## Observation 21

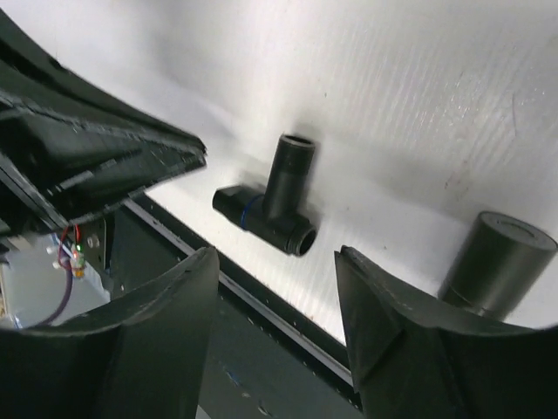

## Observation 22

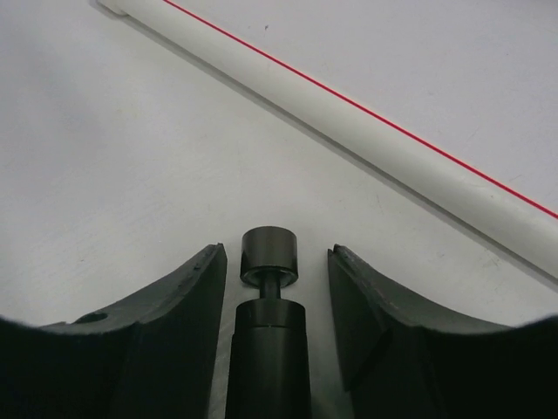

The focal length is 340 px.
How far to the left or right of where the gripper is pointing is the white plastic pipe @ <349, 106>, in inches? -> Best guess: 1.5 inches to the right.
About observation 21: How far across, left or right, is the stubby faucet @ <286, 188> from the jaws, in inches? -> Estimate: 0.2 inches to the right.
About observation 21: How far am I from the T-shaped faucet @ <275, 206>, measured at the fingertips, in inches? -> The fingertips are 1.7 inches from the T-shaped faucet @ <275, 206>.
